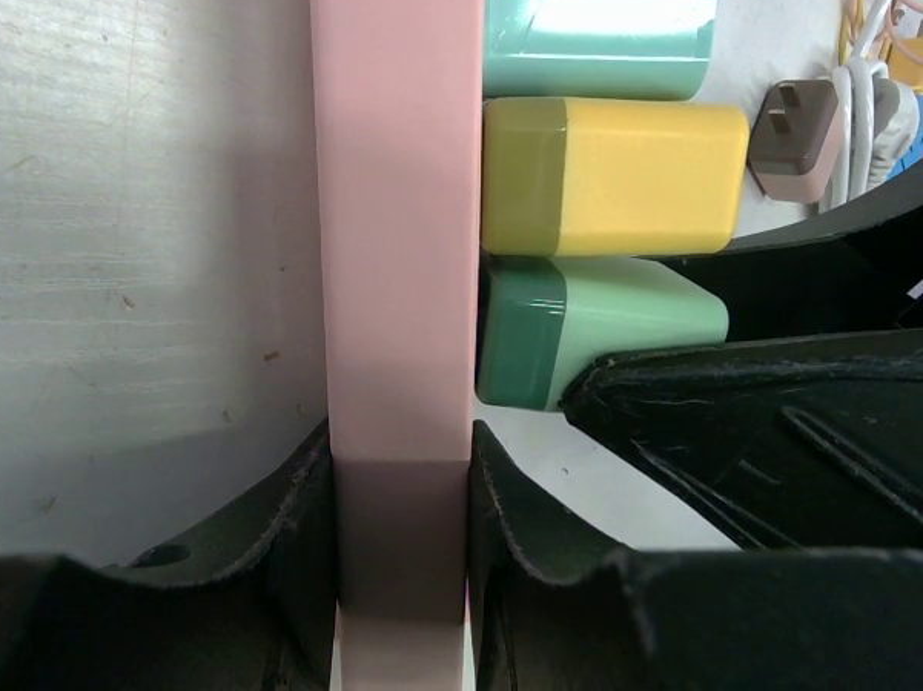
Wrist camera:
Question: If the robot must leave behind whichever item appears nearer the top of the photo, which of the glossy yellow block adapter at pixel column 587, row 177 or the teal plug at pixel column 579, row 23 does it take? Format: JSON
Answer: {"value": "the glossy yellow block adapter"}

Question: Sweeping across the image from its right edge, which of the long pale-pink plastic power strip or the teal plug would the gripper draw level with first? Format: JSON
Answer: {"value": "the teal plug"}

Question: If the photo is flipped horizontally, on which side of the teal plug would the long pale-pink plastic power strip appear: right or left? Format: JSON
Answer: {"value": "right"}

